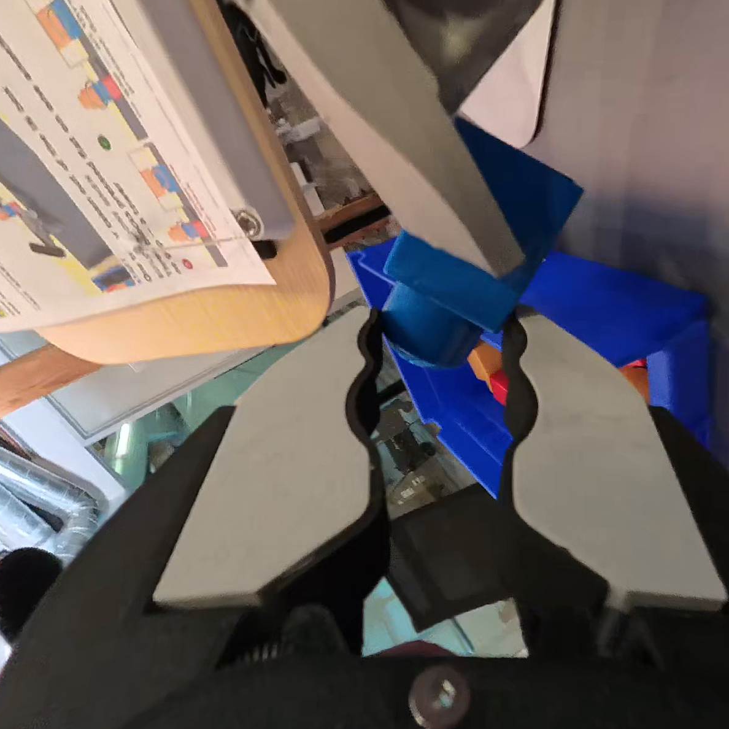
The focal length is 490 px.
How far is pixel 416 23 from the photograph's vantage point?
0.226 ft

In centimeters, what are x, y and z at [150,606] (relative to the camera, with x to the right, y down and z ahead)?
(-2.5, 3.0, 6.6)

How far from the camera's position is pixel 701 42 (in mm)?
169

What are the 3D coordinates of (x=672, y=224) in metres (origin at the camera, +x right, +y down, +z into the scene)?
(0.157, -0.070, 0.224)

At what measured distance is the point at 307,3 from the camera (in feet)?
0.212

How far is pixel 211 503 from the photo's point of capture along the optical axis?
3.09 inches

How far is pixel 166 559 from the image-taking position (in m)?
0.071

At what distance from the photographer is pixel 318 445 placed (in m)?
0.086

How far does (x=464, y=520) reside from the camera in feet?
3.809

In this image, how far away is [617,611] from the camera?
0.057 meters

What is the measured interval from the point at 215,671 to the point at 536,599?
0.043 metres

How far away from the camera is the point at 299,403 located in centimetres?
9.6

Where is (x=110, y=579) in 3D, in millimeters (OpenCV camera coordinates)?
(-31, 27, 70)
